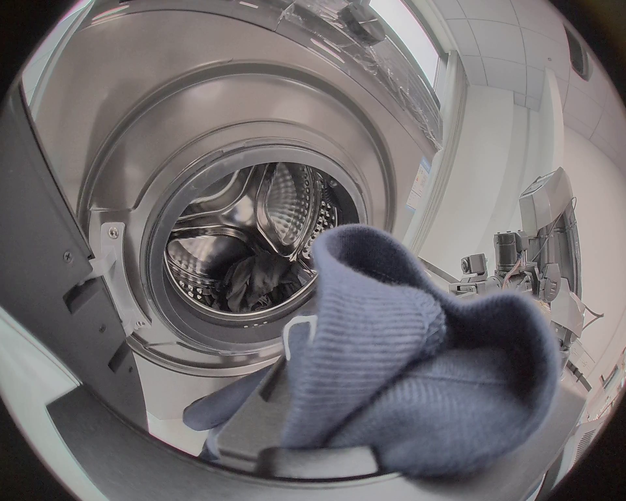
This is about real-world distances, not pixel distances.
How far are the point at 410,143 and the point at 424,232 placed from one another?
2098 mm

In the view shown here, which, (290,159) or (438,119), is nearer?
(290,159)

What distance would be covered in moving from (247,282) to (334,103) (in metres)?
0.37

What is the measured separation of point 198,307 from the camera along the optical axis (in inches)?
9.38

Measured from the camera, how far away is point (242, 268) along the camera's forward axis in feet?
1.29

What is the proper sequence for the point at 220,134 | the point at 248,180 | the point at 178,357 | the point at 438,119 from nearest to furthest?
the point at 220,134 < the point at 178,357 < the point at 438,119 < the point at 248,180

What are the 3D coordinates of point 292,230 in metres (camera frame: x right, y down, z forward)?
(-0.067, -0.067, 0.562)

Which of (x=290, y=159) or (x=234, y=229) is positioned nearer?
(x=290, y=159)

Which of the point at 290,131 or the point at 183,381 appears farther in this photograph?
the point at 183,381

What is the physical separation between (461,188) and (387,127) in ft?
8.06

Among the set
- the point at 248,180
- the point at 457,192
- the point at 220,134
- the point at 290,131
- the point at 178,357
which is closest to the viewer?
the point at 220,134

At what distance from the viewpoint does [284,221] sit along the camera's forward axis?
0.53 meters

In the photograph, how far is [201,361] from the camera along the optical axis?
0.689ft

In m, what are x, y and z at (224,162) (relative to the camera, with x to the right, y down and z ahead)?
(-0.073, -0.072, 0.121)

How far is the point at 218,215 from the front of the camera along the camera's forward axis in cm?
38.8

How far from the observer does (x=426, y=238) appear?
211.7 centimetres

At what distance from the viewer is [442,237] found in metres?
1.95

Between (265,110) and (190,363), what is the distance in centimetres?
34.9

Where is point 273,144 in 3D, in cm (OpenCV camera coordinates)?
(-3.5, -9.5, 13.6)

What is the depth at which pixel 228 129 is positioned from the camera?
114 mm

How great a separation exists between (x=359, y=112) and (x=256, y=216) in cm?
35.9

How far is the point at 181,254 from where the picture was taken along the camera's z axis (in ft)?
1.28

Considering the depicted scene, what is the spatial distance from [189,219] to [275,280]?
262 mm
